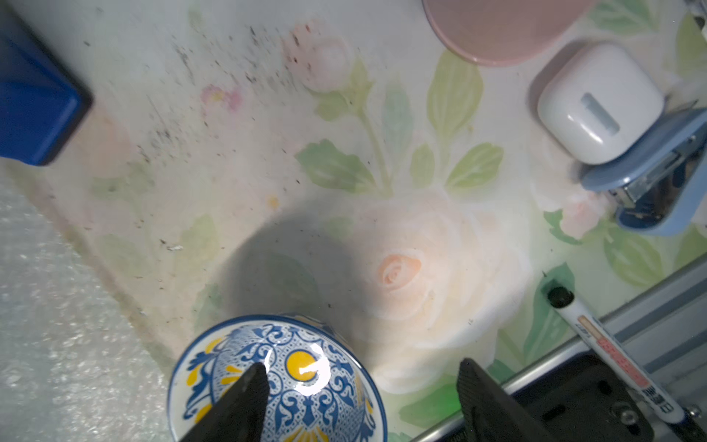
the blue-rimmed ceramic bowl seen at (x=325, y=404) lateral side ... left
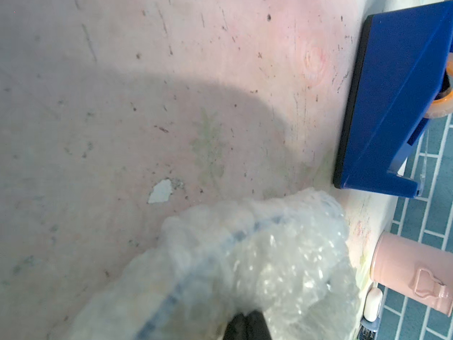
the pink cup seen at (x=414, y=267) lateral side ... right
